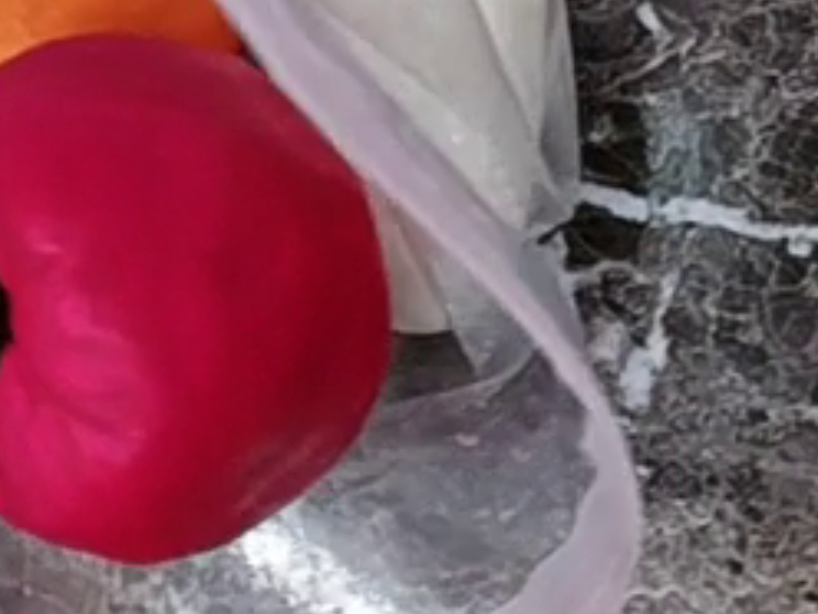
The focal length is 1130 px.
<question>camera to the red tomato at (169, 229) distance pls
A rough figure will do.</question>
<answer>Somewhere near 6 inches.</answer>
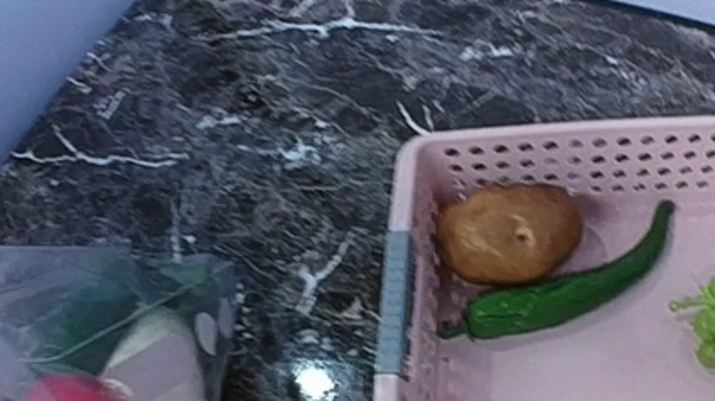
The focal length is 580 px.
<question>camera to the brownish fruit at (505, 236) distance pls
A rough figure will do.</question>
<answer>Somewhere near 13 inches.</answer>
